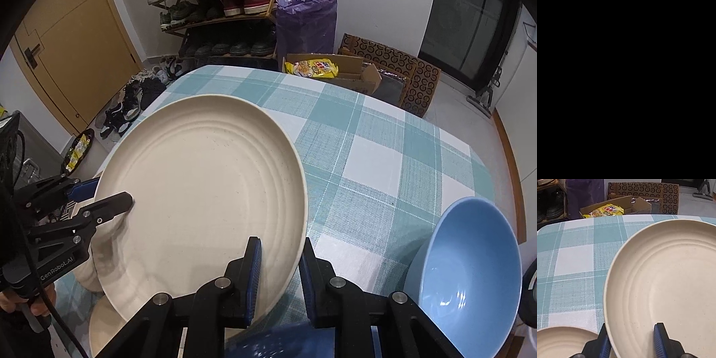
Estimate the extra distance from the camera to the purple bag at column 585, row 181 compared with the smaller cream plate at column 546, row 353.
46.7 cm
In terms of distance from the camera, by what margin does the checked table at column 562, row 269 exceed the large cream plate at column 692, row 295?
13.6 cm
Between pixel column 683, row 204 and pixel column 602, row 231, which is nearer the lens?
pixel column 602, row 231
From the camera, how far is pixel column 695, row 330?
12.6 cm
